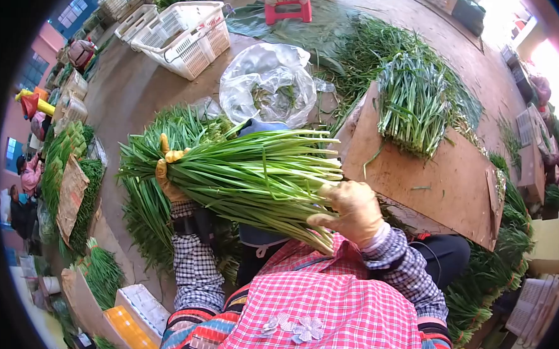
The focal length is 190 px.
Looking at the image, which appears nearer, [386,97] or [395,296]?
[395,296]

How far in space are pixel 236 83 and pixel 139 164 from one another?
0.573 m

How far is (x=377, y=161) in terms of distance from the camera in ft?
1.520

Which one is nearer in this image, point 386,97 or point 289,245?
point 289,245

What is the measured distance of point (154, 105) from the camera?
3.887 feet

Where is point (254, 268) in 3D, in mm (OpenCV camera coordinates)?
(-65, 230, 429)

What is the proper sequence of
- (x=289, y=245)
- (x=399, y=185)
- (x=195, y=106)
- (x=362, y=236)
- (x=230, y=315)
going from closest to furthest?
(x=230, y=315) → (x=362, y=236) → (x=289, y=245) → (x=399, y=185) → (x=195, y=106)

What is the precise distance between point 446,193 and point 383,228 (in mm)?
376

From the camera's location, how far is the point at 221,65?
1089mm

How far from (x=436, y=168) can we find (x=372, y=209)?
377 millimetres

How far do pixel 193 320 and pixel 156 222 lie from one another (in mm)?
341

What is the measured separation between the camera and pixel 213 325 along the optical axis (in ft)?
0.549

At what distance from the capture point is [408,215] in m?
0.637

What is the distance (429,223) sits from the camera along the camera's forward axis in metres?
0.569

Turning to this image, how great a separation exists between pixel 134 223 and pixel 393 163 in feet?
2.852

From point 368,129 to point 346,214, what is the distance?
312 mm

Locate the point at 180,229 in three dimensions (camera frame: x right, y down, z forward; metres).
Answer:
(-0.207, 0.110, 0.351)

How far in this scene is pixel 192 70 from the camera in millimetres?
995

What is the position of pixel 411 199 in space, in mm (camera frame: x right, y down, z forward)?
(361, 66, 434)

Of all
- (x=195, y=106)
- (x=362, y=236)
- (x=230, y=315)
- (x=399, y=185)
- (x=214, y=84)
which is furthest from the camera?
(x=214, y=84)

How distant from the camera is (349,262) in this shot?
1.046 feet

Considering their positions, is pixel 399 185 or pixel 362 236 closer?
pixel 362 236

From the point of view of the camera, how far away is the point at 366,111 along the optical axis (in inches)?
19.52
